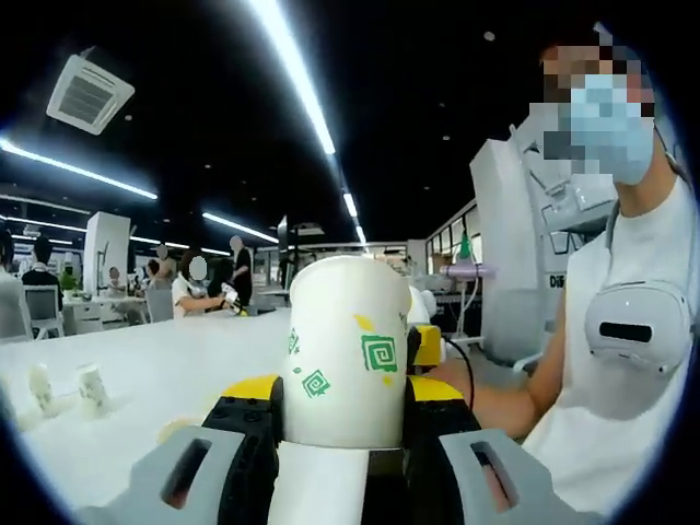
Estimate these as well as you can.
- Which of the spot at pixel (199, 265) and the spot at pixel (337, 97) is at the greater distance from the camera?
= spot at pixel (337, 97)
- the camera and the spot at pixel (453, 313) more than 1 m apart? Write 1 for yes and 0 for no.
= 1
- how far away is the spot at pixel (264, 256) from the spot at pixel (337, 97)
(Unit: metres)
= 4.31
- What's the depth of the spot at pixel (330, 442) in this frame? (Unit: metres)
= 0.07
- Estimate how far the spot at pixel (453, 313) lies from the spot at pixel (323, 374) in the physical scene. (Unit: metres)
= 2.97
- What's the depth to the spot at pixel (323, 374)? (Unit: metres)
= 0.09
